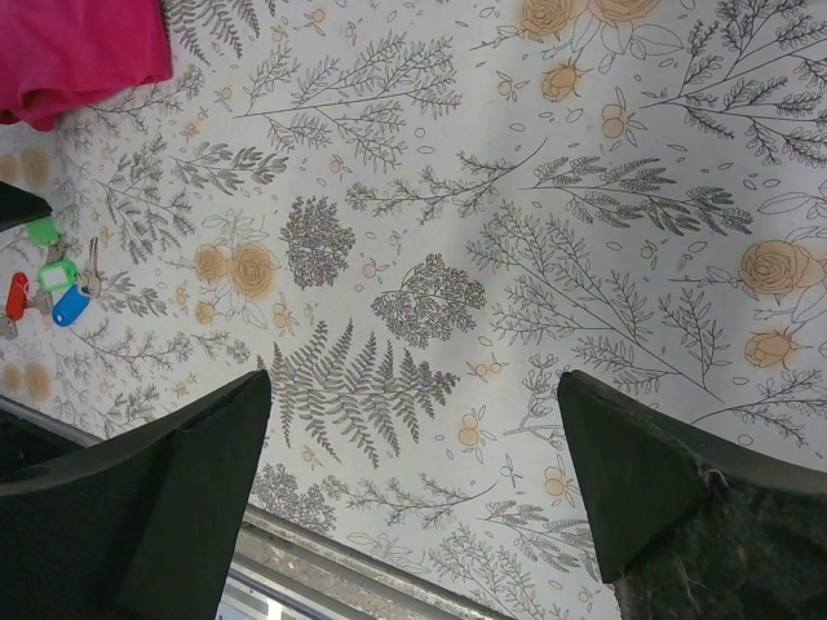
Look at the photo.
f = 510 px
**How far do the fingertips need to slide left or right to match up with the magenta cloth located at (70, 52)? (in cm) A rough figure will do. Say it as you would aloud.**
left: twenty-six centimetres

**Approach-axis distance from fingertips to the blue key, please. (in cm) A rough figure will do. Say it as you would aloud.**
twenty-one centimetres

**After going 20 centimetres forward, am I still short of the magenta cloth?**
yes

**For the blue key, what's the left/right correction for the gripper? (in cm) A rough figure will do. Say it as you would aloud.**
left: thirty-one centimetres

